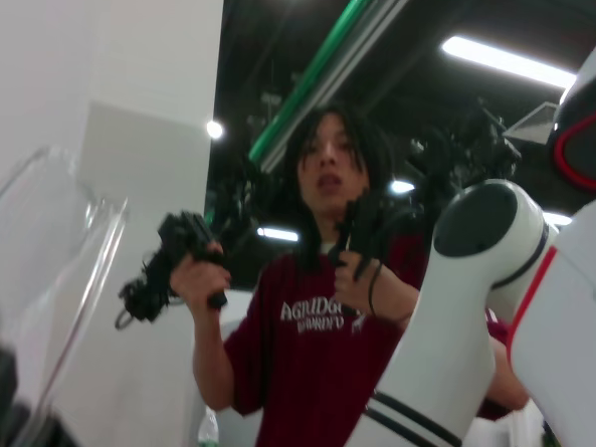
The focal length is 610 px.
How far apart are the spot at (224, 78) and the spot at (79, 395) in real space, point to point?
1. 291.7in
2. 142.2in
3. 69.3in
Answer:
2.
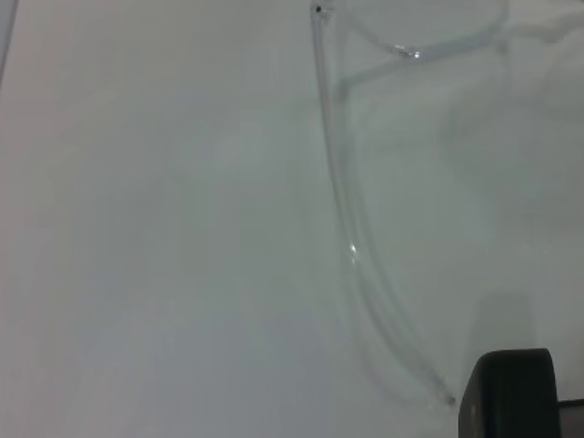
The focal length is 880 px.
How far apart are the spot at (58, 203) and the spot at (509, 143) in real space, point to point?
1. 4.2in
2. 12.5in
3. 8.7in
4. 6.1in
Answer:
3.
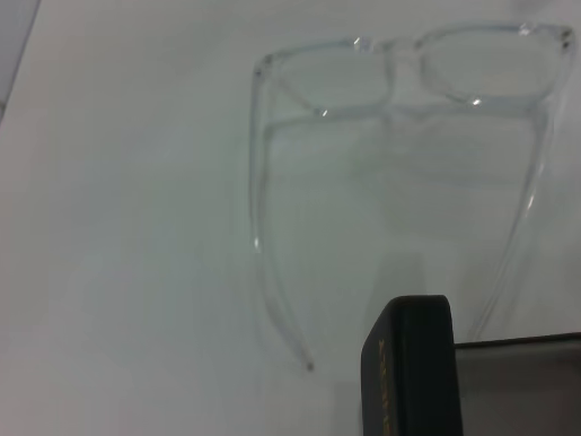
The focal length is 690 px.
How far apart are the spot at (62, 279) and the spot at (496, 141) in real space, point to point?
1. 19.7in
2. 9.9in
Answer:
2.
